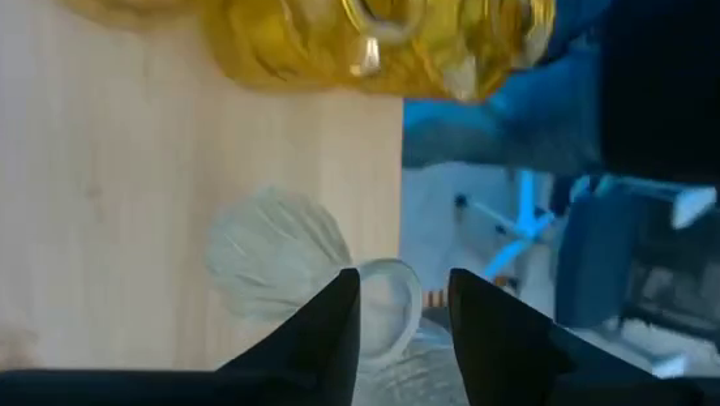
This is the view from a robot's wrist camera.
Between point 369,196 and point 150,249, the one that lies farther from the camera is point 369,196.
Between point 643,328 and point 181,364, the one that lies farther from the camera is point 643,328.
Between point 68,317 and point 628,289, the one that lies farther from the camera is point 628,289.
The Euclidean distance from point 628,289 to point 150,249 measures 75 in.
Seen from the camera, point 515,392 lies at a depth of 3 in.
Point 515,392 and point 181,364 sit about 7 in from each other.
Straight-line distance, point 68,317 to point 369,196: 6 in.
